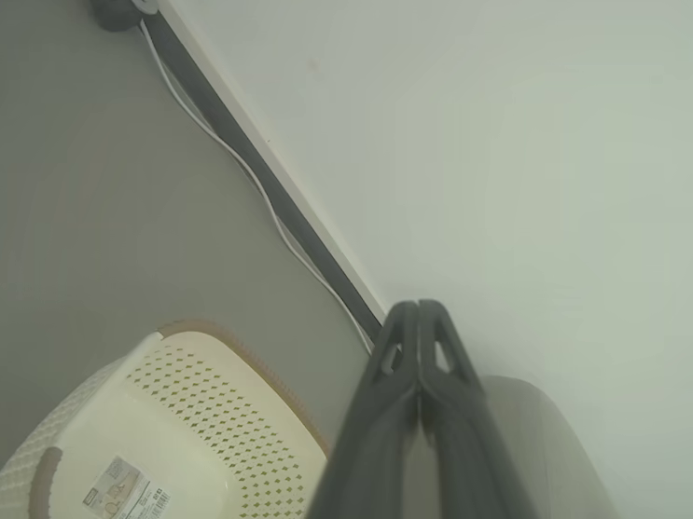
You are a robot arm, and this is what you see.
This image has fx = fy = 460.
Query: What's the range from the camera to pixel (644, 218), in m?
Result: Approx. 0.66 m
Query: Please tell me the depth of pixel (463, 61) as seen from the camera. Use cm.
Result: Approx. 64 cm
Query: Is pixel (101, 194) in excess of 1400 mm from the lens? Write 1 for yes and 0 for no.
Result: 0
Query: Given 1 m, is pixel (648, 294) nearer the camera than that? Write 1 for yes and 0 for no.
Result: 1
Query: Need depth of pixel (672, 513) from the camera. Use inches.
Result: Approx. 40 in
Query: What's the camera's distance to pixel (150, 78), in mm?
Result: Approx. 758 mm
